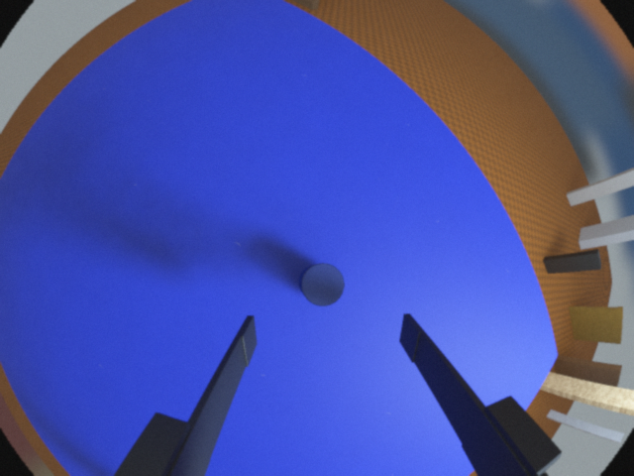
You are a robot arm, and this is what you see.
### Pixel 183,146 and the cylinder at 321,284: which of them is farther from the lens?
Pixel 183,146.

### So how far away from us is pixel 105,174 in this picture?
18.5 cm.

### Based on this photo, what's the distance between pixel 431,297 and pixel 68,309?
43.3 cm.

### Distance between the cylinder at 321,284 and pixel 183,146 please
20.0 cm.

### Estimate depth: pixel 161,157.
19.8 cm.

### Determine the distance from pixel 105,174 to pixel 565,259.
238.7 cm.

